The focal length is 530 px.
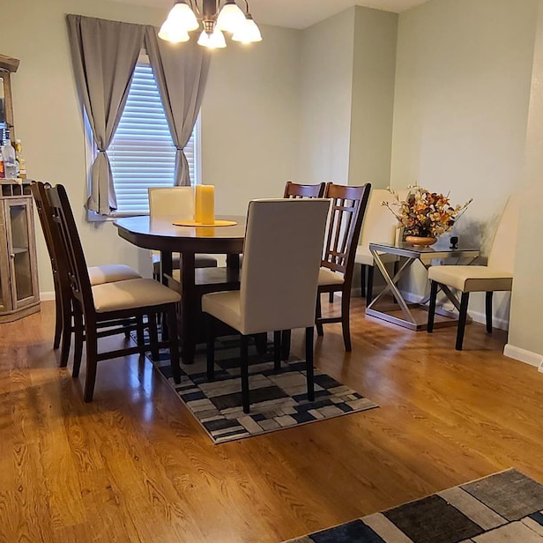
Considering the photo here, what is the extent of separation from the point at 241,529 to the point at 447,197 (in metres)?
3.37

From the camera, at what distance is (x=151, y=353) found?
3173 millimetres

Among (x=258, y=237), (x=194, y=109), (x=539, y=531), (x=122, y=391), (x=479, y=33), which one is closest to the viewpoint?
(x=539, y=531)

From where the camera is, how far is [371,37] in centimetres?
464

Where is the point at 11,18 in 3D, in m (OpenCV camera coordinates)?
(-2.03, -1.98, 4.17)

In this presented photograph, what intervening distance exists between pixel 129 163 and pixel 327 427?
3.32m

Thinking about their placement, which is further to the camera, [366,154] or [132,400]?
[366,154]

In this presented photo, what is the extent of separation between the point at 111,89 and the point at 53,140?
0.65 metres

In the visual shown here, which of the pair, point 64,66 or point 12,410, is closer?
point 12,410

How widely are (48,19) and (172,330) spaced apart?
3070 millimetres

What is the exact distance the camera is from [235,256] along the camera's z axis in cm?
342

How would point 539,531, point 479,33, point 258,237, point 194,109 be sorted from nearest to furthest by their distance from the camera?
point 539,531 < point 258,237 < point 479,33 < point 194,109

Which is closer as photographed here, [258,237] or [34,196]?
[258,237]

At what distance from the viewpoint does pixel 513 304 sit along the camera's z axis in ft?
10.7

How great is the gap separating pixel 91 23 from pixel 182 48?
0.77 metres

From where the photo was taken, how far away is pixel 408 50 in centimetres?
466

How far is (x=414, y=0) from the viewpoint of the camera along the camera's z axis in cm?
439

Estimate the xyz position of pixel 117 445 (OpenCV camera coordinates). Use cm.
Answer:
(-62, 70, 215)

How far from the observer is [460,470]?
201 cm

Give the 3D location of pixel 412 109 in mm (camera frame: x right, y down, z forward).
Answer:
(1227, -1411, 4666)

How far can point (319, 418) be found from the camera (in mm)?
2407

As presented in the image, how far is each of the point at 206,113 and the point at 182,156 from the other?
49 centimetres

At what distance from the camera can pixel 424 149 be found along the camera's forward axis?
4.56 m
